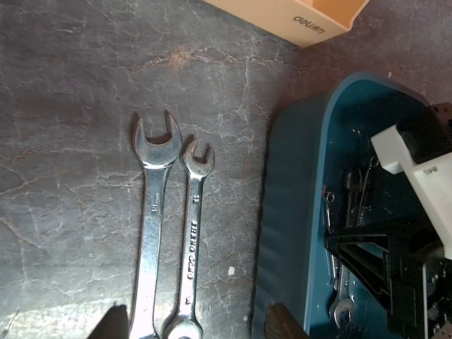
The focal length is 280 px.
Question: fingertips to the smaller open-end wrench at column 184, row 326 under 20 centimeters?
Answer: yes

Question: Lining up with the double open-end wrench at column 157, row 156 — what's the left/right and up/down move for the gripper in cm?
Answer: Adjust 2.7 centimeters to the left and 0.5 centimeters up.

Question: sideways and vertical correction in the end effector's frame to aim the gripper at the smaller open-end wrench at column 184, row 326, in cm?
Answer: To line the gripper up with the smaller open-end wrench at column 184, row 326 in its own frame, it should move 0.9 centimeters to the left and 10.5 centimeters down.

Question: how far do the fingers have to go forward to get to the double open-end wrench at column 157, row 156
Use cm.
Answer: Approx. 11.1 centimeters.

